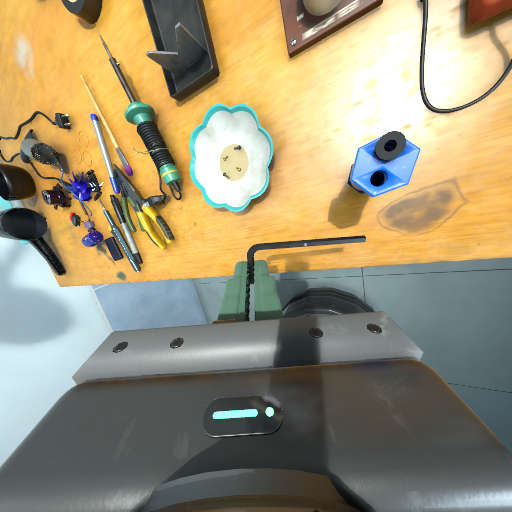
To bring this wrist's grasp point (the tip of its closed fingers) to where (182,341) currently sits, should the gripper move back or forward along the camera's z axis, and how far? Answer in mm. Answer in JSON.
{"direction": "back", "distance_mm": 95}

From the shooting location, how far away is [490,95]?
0.148 metres

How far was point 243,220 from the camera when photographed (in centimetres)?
27.0

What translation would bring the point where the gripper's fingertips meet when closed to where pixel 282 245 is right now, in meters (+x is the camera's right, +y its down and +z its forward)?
(0.025, -0.021, -0.014)

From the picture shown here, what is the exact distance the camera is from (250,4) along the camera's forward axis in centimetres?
19.1

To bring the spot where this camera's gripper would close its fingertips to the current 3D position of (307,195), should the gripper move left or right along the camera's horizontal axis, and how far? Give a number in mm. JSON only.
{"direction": "right", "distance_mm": 66}

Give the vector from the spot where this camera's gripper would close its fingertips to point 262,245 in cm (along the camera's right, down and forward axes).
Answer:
(0.9, -2.1, -1.4)

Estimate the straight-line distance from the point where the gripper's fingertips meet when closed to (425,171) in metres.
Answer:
0.189

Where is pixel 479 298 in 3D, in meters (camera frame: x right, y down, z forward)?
(0.933, 0.177, 0.781)

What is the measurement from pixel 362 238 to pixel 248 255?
91 millimetres

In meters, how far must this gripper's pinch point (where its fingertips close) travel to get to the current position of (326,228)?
0.120

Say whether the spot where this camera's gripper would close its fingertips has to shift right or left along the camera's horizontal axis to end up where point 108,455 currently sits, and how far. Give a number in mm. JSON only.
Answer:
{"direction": "left", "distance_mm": 28}

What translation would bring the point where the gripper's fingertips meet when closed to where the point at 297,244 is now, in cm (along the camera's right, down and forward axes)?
(3.7, -2.2, -1.5)

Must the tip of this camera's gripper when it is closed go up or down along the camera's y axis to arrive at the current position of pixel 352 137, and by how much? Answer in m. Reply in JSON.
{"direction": "up", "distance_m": 0.134}

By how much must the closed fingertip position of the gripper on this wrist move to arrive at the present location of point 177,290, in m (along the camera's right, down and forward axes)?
(-0.542, 0.227, 1.137)

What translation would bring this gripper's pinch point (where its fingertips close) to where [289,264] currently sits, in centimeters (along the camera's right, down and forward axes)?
(5.1, -0.1, 9.9)

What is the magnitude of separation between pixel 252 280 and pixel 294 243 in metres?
0.048

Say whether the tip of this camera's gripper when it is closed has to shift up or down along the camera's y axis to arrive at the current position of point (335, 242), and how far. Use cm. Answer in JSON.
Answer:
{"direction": "up", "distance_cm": 2.4}

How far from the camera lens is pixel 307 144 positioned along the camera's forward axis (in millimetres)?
209
